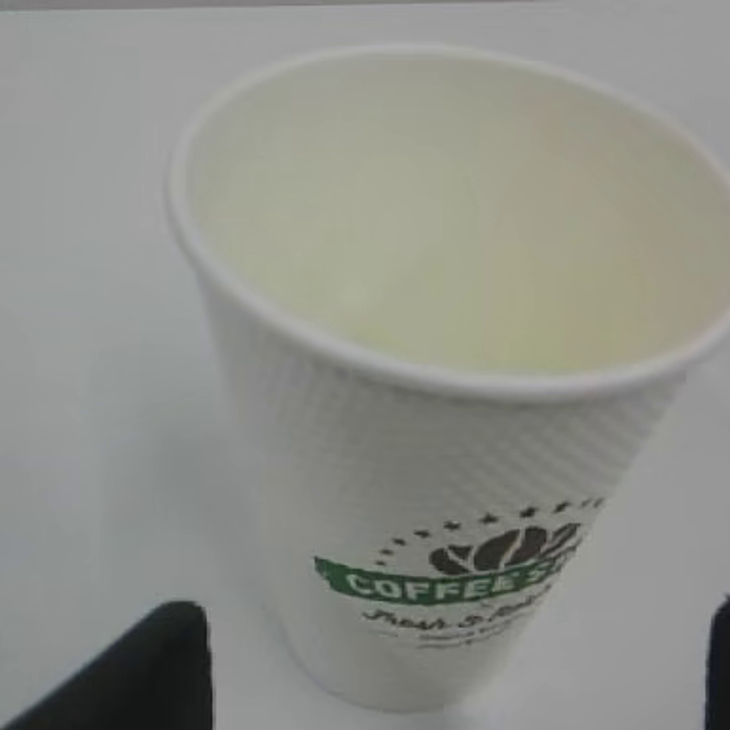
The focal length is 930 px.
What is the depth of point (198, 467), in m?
0.248
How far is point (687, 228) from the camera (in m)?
0.153
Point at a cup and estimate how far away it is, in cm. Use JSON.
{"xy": [471, 264], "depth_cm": 19.5}
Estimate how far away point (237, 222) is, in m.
0.155
